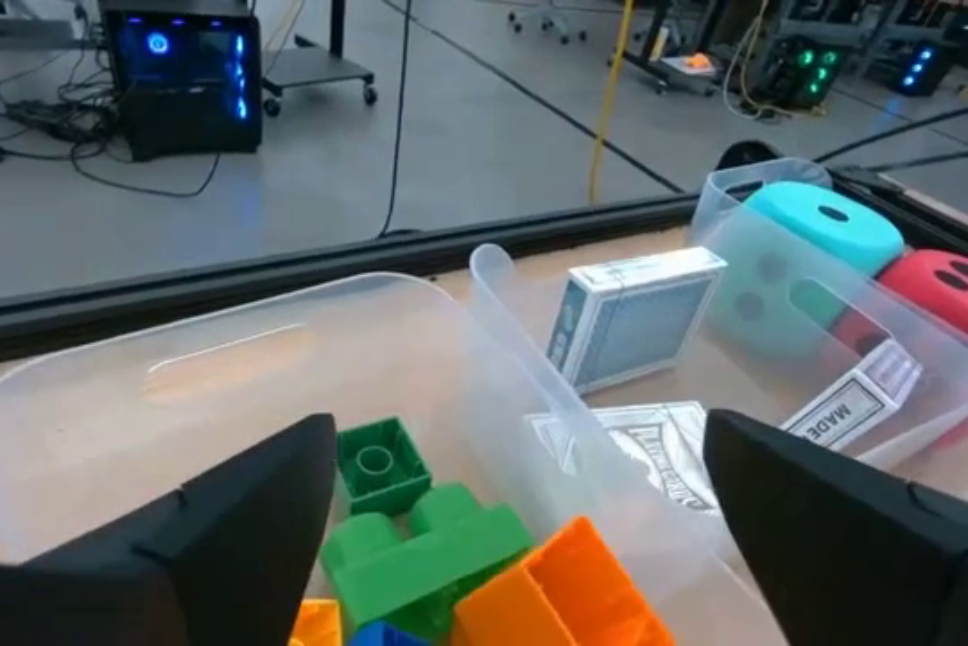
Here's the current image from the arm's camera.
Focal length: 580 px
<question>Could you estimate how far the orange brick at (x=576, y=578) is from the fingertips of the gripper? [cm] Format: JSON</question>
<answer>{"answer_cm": 6.8}</answer>
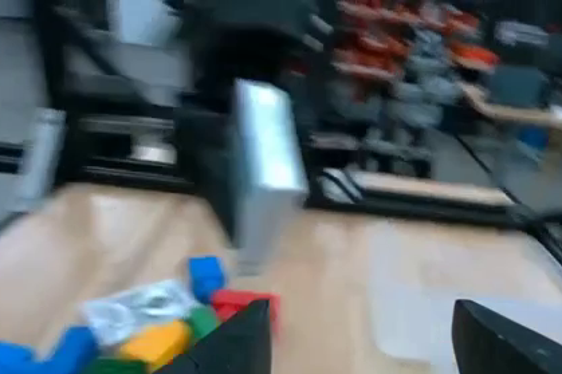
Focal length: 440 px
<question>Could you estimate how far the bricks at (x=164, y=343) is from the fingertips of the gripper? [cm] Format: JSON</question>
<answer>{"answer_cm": 29.3}</answer>
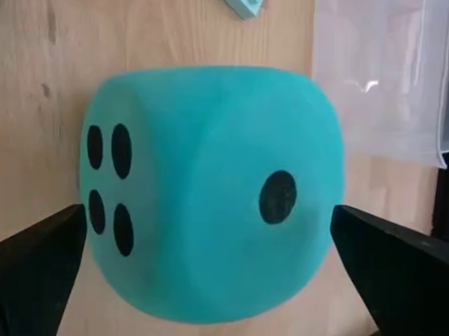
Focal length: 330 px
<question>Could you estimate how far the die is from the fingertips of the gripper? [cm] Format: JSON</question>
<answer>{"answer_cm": 2.7}</answer>
